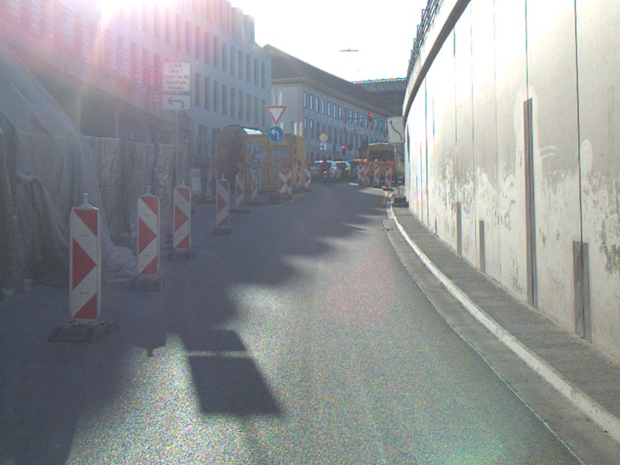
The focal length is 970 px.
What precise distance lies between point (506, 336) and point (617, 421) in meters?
3.40

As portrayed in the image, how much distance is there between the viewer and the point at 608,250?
7.96 metres

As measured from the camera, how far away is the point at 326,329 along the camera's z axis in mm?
9867

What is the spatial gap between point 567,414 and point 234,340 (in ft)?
11.7

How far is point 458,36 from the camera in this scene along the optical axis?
16.4 meters

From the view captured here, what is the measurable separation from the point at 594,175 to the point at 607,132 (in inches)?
20.3

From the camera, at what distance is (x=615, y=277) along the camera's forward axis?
7.85 m

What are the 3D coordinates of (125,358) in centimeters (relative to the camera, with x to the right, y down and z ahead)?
(-156, 101, 824)

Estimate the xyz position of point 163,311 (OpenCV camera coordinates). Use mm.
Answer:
(-1634, 839, 10890)

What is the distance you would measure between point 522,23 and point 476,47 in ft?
11.2

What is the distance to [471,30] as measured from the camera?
14634 mm

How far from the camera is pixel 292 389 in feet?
23.4

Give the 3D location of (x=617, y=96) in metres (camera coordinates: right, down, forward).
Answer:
(2.41, -1.01, 7.56)

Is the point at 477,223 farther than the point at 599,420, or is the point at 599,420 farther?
the point at 477,223

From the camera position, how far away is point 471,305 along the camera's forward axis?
11329 millimetres

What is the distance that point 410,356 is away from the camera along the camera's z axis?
844 cm

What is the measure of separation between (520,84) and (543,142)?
1.28 meters

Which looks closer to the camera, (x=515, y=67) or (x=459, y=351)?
(x=459, y=351)

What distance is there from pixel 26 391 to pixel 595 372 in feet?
13.7

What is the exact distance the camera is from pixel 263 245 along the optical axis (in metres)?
19.3

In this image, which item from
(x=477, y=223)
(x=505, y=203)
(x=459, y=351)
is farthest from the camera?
(x=477, y=223)

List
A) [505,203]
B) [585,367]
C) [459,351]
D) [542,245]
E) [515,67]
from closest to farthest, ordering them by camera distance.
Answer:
1. [585,367]
2. [459,351]
3. [542,245]
4. [515,67]
5. [505,203]

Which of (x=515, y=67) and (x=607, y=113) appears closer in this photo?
(x=607, y=113)
